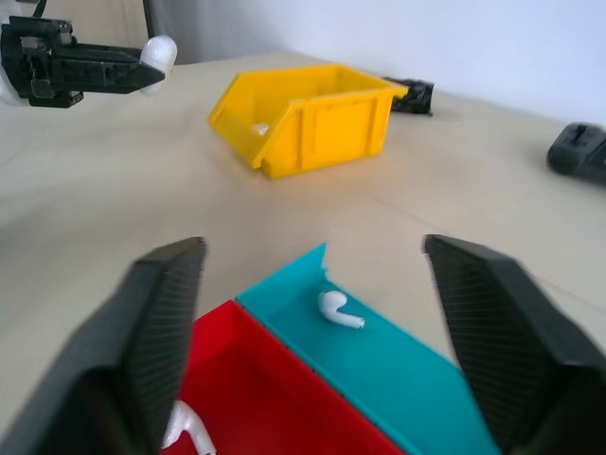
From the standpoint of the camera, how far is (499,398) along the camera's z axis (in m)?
0.068

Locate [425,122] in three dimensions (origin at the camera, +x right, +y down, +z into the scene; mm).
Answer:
(187, -156, 545)

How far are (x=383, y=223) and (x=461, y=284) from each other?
258mm

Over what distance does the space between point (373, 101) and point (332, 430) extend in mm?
314

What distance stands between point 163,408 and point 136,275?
1.00 inches

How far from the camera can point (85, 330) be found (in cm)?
6.2

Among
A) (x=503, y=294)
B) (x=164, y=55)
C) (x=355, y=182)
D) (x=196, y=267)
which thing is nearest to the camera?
(x=503, y=294)

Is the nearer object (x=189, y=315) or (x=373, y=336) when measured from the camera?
(x=189, y=315)

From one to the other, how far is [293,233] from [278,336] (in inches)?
5.37

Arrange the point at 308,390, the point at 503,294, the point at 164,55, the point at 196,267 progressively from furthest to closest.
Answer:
the point at 164,55, the point at 308,390, the point at 196,267, the point at 503,294

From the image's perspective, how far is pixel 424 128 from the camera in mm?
526

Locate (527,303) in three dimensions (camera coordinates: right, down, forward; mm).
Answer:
(40, 13, 63)

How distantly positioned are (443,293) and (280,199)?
0.275 meters

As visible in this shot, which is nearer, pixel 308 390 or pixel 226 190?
pixel 308 390

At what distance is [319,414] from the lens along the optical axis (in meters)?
0.178

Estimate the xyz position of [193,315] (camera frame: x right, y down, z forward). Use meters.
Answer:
(-0.025, 0.020, 0.088)

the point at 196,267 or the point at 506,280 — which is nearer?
the point at 506,280

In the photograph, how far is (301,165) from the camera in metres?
0.386

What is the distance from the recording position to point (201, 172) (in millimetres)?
397

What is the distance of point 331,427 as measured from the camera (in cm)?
17.5

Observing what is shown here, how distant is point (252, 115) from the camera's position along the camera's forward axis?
0.445 m

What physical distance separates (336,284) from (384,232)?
88mm

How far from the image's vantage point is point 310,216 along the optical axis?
33.6 centimetres
